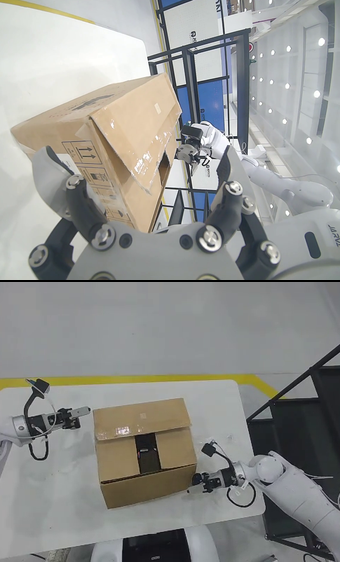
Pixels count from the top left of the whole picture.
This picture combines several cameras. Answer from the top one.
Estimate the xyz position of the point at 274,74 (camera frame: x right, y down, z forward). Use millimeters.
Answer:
(3472, -2198, 4864)

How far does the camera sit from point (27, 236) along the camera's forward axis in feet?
0.608

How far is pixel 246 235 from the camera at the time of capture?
0.078 m

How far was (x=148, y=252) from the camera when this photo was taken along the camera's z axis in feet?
0.170

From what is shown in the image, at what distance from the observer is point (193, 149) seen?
52.3cm

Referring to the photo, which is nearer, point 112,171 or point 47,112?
point 112,171

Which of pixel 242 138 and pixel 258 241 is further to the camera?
pixel 242 138

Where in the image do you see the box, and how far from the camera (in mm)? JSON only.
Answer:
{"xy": [117, 124], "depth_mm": 147}

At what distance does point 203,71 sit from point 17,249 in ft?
10.160

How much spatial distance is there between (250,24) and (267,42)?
1.392 meters

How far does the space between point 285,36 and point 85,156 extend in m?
6.160

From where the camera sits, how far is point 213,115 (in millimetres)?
3051

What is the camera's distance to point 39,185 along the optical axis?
0.072 m

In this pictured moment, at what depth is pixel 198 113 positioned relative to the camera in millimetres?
1295

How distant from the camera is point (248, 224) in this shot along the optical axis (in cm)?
7.8

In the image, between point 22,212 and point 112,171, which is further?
point 22,212

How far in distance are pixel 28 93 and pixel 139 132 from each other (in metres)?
0.202

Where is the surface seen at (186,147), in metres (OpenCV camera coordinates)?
(0.059, 0.028, 0.538)
